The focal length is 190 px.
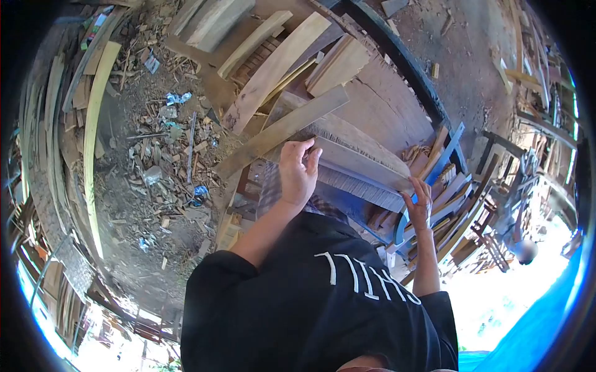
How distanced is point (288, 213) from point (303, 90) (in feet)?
0.92

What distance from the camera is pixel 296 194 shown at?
1.136ft

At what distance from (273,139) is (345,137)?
155mm

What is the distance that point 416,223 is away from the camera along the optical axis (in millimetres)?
415

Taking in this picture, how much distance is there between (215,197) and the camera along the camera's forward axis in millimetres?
1269

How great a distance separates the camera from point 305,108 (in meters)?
0.35

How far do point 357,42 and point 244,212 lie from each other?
761mm

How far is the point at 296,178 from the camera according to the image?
0.34 m

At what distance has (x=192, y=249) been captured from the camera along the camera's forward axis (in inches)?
62.58

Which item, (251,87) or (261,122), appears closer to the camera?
(251,87)

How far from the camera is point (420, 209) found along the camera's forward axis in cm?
40.4

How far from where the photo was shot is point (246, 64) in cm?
34.4

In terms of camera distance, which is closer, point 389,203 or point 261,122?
point 261,122

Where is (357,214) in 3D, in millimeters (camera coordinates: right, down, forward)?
(195, 92, 610)

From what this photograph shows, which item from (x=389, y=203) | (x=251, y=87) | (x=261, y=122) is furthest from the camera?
(x=389, y=203)

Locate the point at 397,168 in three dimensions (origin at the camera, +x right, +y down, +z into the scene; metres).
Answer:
(0.265, -0.049, 0.462)

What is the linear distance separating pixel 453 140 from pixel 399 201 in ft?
1.11

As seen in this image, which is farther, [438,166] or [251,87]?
[438,166]

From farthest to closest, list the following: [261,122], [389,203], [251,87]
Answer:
1. [389,203]
2. [261,122]
3. [251,87]

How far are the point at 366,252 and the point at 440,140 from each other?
477 millimetres

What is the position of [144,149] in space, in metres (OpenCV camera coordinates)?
(-1.088, -0.266, 1.009)

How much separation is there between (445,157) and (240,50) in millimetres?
685

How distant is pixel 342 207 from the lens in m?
0.58
